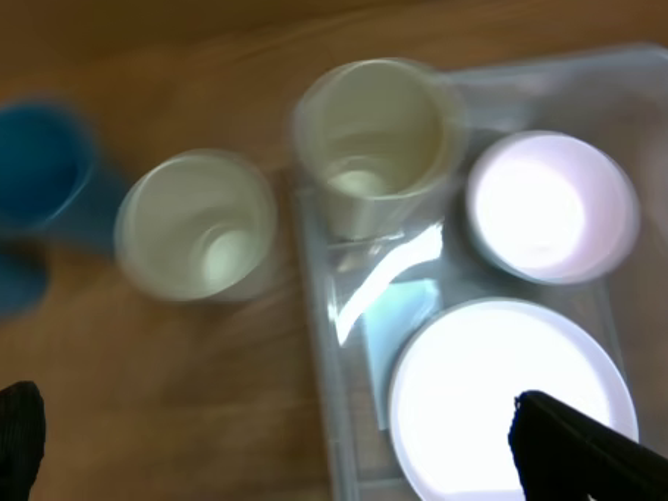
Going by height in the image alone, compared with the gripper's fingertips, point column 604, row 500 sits lower.
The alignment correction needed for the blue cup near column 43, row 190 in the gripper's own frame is 20 cm to the left and 7 cm down.
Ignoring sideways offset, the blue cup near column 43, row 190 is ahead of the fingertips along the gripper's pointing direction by 30 cm.
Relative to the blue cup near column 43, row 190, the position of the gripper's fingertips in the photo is lower.
